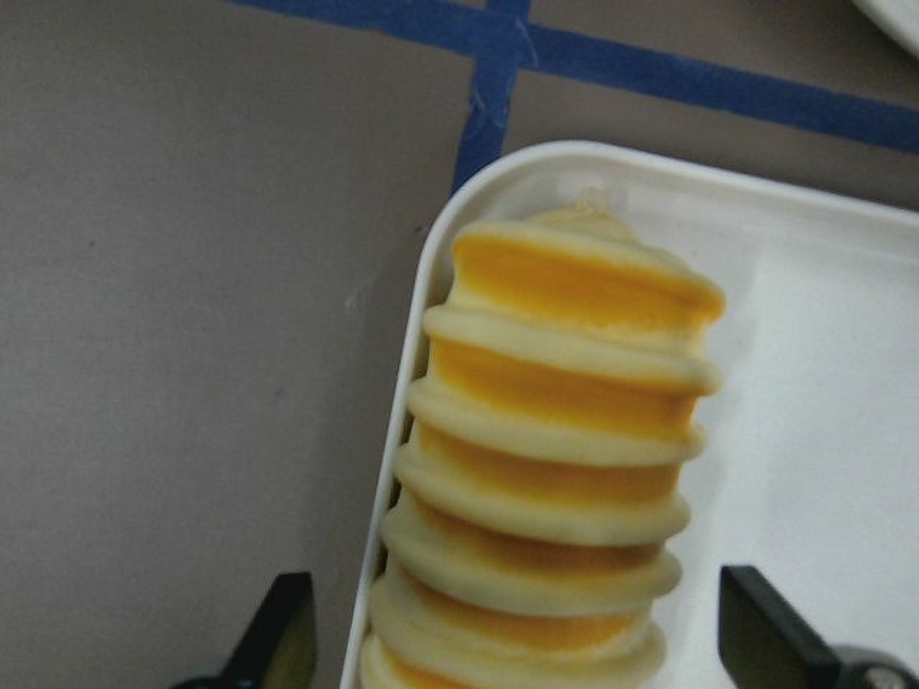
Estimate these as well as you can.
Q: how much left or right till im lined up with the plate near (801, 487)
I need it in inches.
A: right: 3.0 inches
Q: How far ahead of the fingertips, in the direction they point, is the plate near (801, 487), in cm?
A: approx. 1.5 centimetres
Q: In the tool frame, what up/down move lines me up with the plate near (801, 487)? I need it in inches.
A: up: 0.8 inches
